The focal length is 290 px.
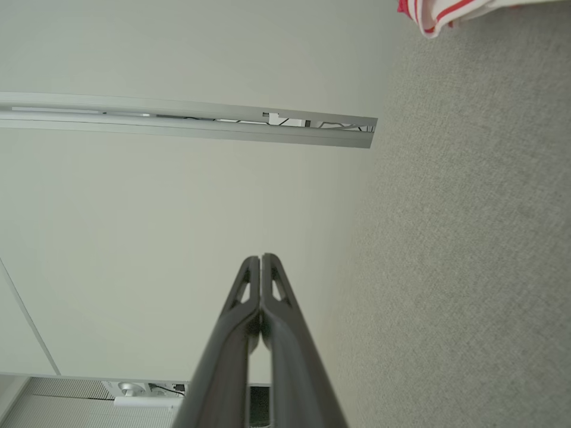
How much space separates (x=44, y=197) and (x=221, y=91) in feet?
1.774

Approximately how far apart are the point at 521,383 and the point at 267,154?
0.617 meters

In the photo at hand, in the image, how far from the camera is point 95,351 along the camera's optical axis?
0.975 m

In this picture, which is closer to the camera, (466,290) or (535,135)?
(535,135)

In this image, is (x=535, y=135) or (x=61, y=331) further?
(x=61, y=331)

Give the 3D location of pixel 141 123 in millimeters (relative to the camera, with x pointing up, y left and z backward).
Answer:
(205, 326, -649)

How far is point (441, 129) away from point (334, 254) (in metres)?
0.624

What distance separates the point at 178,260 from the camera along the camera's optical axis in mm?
822

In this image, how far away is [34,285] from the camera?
0.832 metres

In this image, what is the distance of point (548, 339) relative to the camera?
0.464 feet

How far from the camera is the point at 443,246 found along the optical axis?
8.70 inches

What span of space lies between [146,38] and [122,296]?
71.5 centimetres

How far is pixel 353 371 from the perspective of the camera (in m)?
0.364

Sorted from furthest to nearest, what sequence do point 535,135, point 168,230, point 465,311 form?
point 168,230
point 465,311
point 535,135

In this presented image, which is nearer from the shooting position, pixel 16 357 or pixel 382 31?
pixel 382 31

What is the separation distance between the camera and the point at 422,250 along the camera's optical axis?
0.245 m

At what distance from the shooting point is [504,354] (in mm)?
162

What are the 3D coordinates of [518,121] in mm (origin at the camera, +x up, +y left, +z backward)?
(50, -125, -170)

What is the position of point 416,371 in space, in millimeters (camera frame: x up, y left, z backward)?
(-127, -105, -235)

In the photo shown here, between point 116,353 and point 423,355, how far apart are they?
1131 millimetres

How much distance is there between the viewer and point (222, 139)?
677 mm

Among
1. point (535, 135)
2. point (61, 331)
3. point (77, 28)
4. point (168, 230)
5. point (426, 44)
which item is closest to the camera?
point (535, 135)

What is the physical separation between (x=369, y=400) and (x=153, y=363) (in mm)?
993
